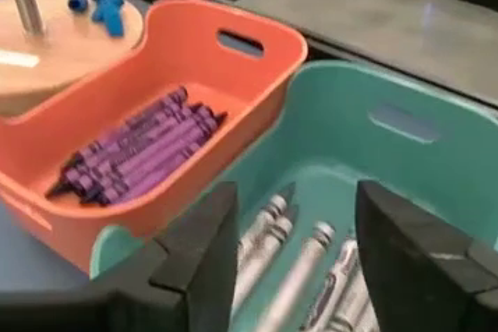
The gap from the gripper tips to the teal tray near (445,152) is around 12.1 cm.
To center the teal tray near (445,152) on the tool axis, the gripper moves 7.5 cm right and 2.6 cm down.
